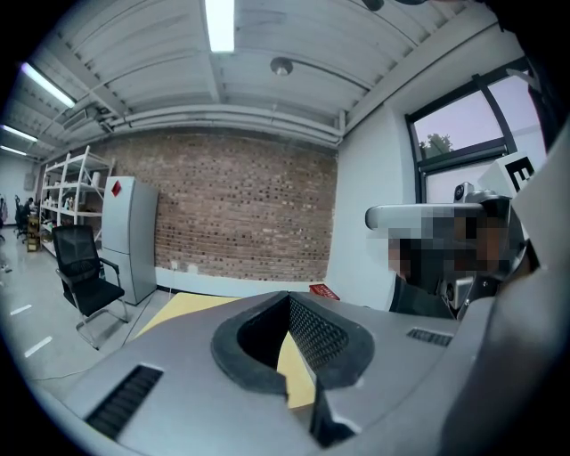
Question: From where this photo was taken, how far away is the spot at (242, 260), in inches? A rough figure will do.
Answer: 68 inches

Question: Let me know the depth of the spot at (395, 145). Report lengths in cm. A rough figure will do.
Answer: 94 centimetres

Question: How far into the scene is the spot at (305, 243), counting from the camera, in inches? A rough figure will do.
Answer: 76 inches

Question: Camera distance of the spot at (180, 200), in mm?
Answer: 1514 millimetres

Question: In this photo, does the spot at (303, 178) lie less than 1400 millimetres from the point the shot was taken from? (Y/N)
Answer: N

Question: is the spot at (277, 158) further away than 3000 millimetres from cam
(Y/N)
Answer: N

